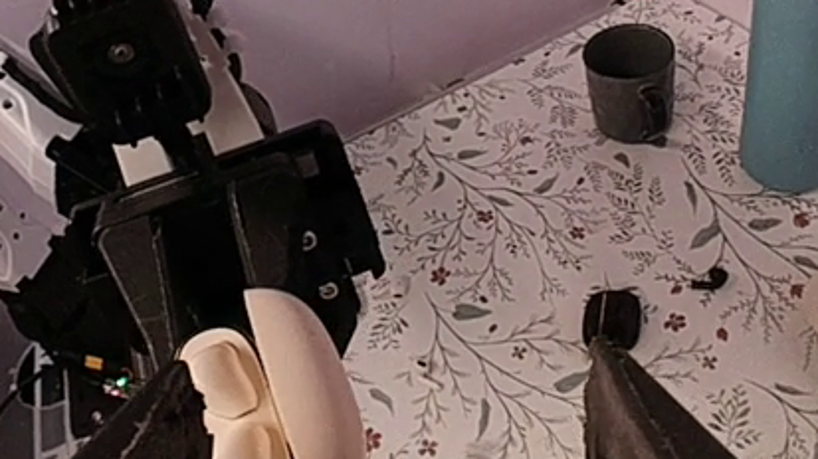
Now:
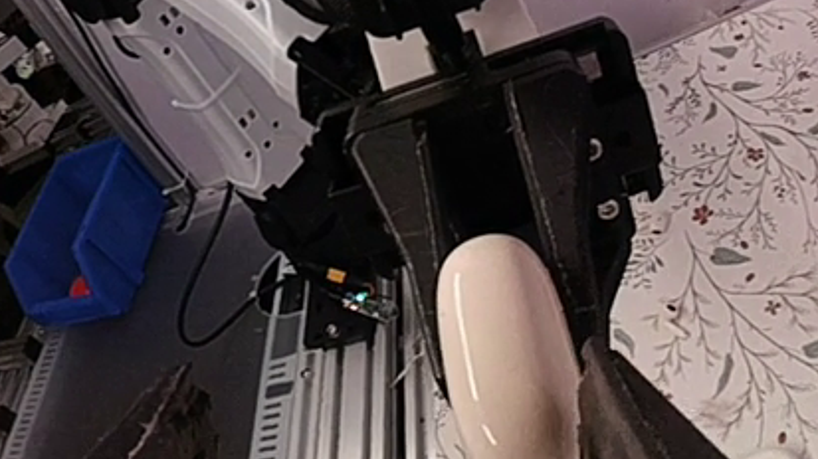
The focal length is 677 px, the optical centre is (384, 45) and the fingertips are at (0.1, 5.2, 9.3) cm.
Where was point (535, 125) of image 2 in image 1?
[253, 223]
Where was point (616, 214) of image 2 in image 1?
[337, 294]
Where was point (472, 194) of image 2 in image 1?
[204, 282]
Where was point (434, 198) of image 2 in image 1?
[168, 287]
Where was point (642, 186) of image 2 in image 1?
[365, 266]
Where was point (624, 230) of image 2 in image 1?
[347, 307]
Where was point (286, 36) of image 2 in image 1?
[44, 136]
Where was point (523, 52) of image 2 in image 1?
[249, 152]
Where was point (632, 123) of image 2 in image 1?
[348, 213]
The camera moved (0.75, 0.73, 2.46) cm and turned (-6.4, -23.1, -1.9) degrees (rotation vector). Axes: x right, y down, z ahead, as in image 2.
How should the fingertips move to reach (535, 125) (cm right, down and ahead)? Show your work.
In image 1: (253, 223)
Lens distortion: too large to triangulate
Estimated depth ≈ 16.4 cm
Right of the camera = (x − centre x) × depth / focal length = (535 − 384) × 16.4 / 677 = 3.7 cm
Down from the camera = (y − centre y) × depth / focal length = (125 − 45) × 16.4 / 677 = 1.9 cm
From the fingertips = (right, down, depth) − fingertips = (3.7, 1.9, 16.4) − (0.1, 5.2, 9.3) = (3.6, -3.3, 7.1) cm
If I closed now, would that point be between the fingertips? no
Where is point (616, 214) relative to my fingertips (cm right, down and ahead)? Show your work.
In image 1: (337, 294)
Lens distortion: too large to triangulate
Estimated depth ≈ 18.2 cm
Right of the camera ≈ 6.6 cm
Down from the camera ≈ 4.8 cm
From the fingertips = (right, down, depth) − fingertips = (6.6, 4.8, 18.2) − (0.1, 5.2, 9.3) = (6.5, -0.4, 8.9) cm
If I closed now, would that point be between the fingertips? no
